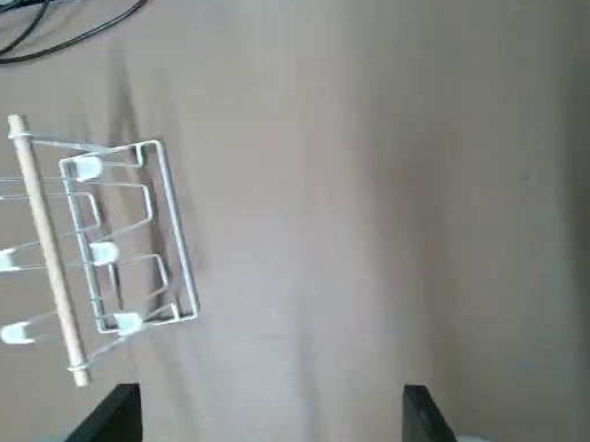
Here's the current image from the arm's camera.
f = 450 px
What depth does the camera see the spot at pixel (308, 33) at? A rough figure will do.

54cm

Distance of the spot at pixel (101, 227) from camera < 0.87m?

Yes

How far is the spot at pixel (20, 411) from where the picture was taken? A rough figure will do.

60cm

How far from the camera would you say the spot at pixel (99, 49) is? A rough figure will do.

56cm

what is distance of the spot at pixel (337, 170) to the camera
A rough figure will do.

55cm

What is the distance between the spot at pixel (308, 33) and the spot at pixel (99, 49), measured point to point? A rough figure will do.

26cm

